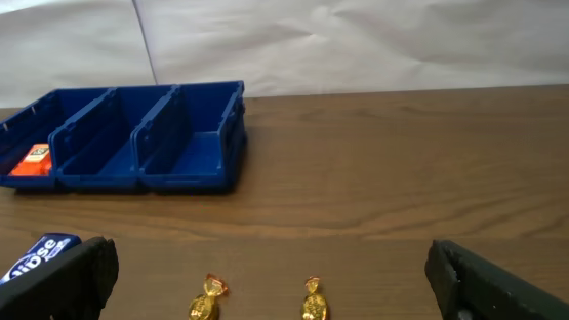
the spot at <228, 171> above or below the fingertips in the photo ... above
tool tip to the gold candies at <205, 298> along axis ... 9.9 centimetres
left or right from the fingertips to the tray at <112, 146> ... left
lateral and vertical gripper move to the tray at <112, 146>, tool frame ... 23.7 centimetres to the left / 16.0 centimetres down
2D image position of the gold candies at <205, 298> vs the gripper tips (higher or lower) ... lower
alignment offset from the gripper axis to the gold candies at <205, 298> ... 5.7 centimetres to the left / 16.4 centimetres down
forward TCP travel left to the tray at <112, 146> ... 33.4 centimetres
